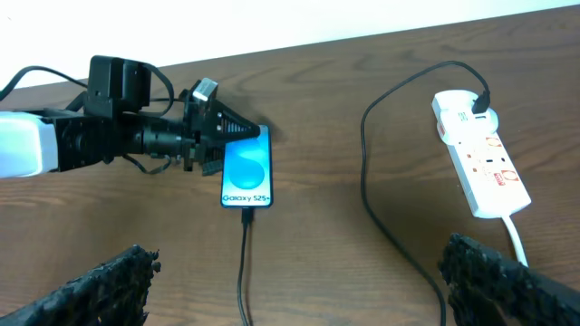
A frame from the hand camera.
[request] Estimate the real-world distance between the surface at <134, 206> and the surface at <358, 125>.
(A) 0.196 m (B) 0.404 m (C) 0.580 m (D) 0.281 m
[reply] B
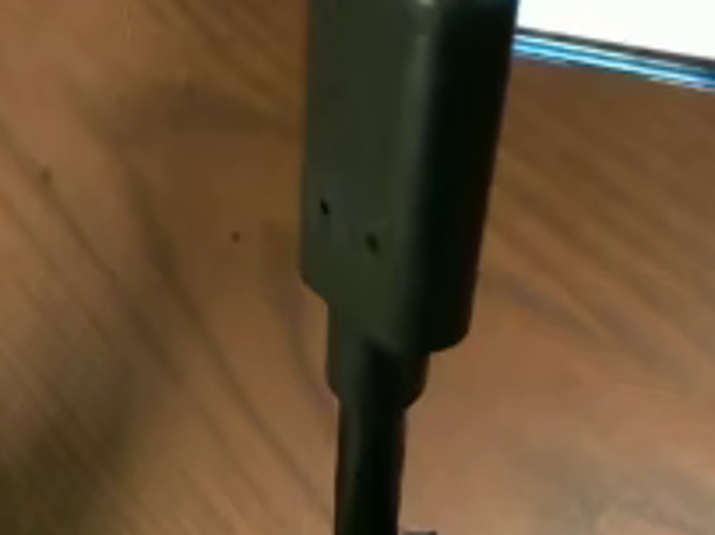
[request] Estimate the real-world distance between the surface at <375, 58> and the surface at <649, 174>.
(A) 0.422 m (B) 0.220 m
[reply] B
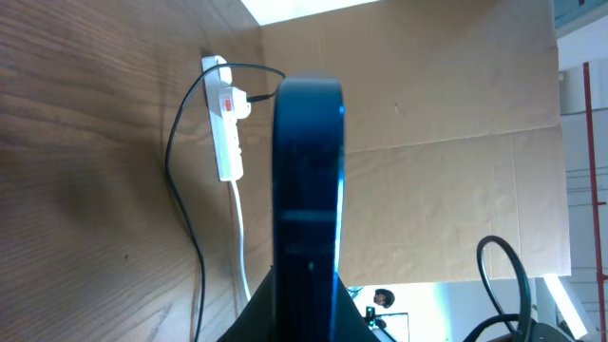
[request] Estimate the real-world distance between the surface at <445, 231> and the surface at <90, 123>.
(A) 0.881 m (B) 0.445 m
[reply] A
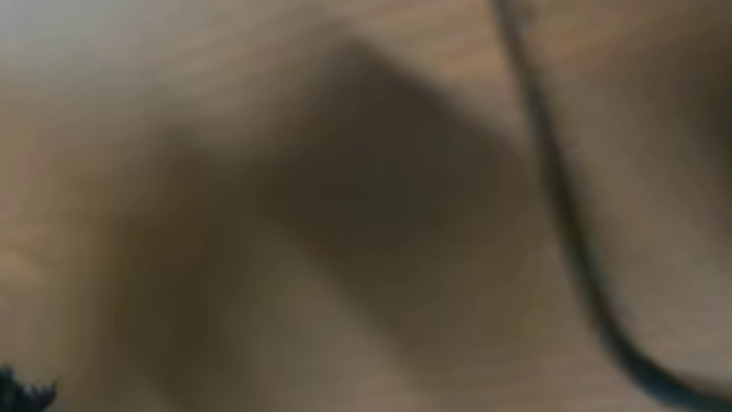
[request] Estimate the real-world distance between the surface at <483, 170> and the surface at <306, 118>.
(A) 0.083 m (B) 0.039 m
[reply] A
